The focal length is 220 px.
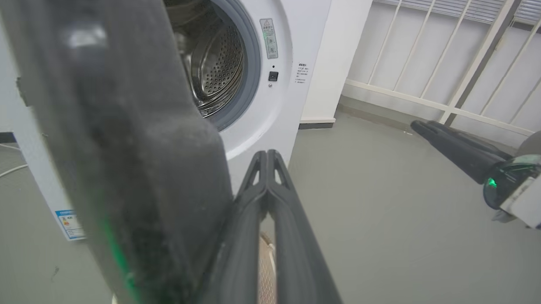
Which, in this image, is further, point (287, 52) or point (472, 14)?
point (472, 14)

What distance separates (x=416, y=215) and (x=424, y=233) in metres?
0.090

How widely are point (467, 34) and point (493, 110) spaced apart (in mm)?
620

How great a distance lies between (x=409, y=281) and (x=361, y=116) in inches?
51.09

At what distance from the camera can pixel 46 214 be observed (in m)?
0.624

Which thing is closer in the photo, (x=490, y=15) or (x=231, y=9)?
(x=231, y=9)

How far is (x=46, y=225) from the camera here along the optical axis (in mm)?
599

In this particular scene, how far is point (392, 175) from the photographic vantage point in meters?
1.105

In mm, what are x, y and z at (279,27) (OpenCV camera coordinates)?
(19, -266, 445)

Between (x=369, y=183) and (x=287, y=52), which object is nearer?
(x=287, y=52)

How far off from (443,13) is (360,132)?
3.372 feet

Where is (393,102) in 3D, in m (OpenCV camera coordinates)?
(1.083, -0.436, 1.863)

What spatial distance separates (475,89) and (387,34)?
2.577 feet

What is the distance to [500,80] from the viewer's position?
1.445 metres

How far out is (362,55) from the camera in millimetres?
1750

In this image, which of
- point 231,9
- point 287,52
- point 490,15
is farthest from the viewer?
point 490,15

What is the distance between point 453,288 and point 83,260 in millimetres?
1076

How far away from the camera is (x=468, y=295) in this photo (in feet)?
2.113

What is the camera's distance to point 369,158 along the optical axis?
1.212 m

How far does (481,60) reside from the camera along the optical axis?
1.438m

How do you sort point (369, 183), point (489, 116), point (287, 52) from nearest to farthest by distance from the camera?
point (287, 52) → point (369, 183) → point (489, 116)

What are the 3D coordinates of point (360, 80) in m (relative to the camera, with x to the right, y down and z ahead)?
(0.792, -0.640, 1.872)

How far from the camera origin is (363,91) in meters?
1.886
